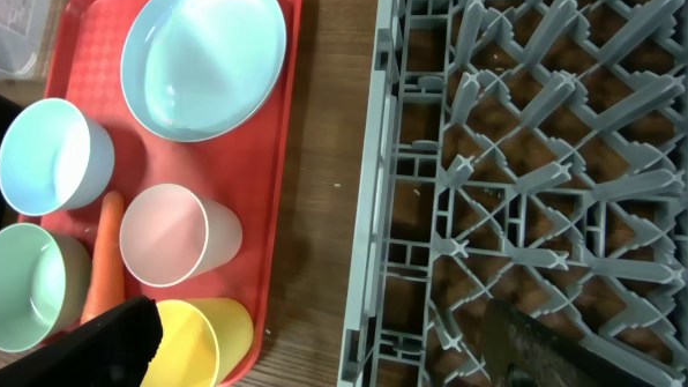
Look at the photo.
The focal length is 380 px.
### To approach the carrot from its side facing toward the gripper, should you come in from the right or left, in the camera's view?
right

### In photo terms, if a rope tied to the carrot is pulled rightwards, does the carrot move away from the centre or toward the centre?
toward the centre

